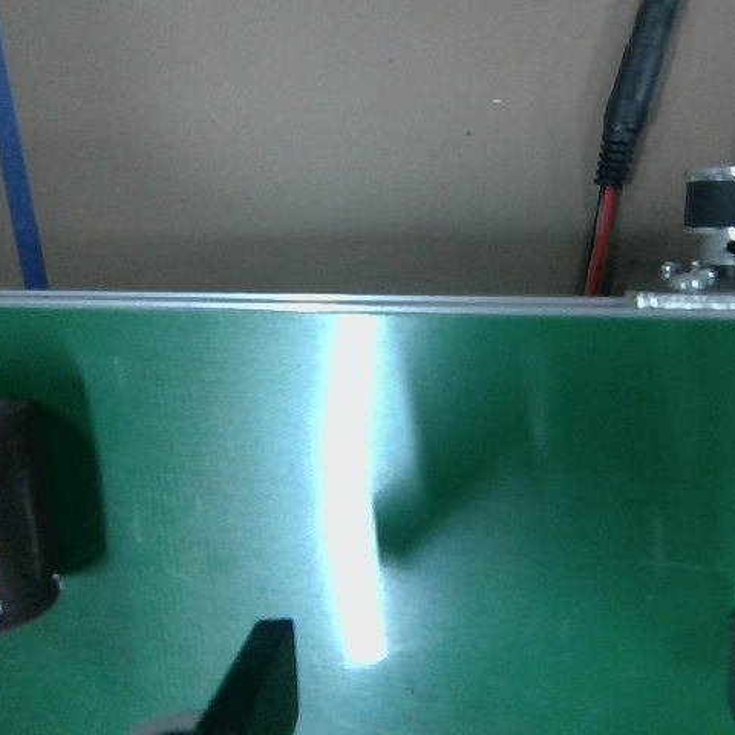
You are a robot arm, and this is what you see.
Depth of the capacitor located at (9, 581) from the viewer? roughly 168 millimeters
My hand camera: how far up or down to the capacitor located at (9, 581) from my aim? up by 7 millimeters
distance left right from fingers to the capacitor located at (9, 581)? left by 118 millimeters
